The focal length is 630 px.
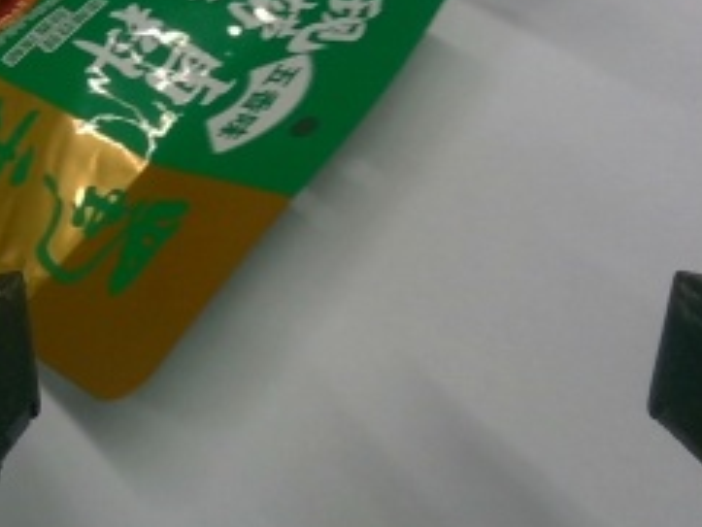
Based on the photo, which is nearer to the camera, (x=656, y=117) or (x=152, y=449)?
(x=152, y=449)

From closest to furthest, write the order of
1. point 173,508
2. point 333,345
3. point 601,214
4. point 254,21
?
point 173,508 → point 333,345 → point 601,214 → point 254,21

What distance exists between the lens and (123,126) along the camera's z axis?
0.570 ft

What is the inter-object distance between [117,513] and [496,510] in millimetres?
78

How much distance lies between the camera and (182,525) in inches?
5.04

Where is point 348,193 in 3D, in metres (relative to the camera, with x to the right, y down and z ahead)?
(-0.001, -0.019, 0.174)

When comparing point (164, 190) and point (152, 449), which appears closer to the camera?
point (152, 449)

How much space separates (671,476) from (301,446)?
0.248 ft

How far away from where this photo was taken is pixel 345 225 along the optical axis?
168 millimetres

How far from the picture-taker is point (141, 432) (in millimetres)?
138

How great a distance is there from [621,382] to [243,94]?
12.2 cm

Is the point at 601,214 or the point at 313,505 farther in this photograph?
the point at 601,214

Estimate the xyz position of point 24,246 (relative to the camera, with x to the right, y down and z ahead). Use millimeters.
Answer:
(-85, -5, 156)

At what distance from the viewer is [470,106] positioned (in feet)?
0.630

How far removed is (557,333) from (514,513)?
4.3 cm

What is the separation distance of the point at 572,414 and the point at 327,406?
2.08 inches

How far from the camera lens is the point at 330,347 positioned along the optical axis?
0.491ft

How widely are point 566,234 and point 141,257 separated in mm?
107

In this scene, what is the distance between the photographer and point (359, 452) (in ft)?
0.449

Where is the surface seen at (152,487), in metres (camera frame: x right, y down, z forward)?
(-0.042, 0.048, 0.132)

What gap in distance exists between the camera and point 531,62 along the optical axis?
20.2 centimetres

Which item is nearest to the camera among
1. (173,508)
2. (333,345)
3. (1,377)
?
(1,377)

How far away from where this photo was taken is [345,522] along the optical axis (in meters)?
0.129
